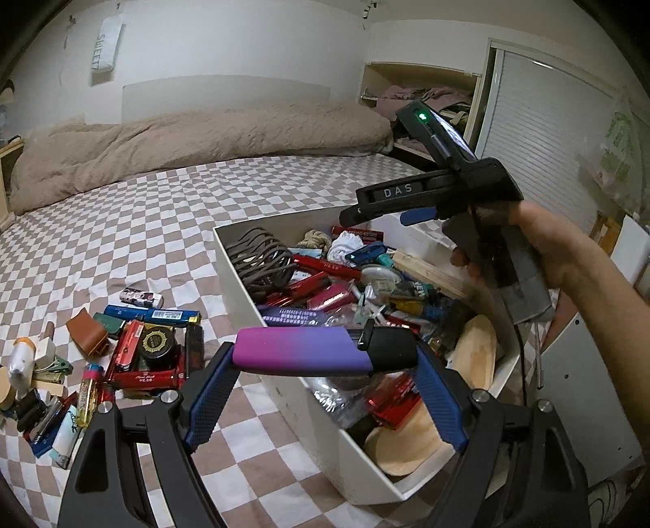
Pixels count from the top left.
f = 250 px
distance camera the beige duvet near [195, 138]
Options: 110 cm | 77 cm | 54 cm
77 cm
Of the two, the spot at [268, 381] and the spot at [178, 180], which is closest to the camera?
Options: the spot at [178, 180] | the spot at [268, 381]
the spot at [268, 381]
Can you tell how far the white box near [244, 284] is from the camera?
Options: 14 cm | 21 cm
21 cm
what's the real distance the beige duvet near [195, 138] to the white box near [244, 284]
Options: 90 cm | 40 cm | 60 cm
90 cm
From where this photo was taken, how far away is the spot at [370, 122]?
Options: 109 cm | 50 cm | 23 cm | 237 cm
109 cm
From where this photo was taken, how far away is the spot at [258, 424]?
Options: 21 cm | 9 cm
21 cm
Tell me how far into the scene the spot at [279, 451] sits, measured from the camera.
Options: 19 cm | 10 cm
19 cm
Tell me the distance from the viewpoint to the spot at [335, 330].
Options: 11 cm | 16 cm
11 cm
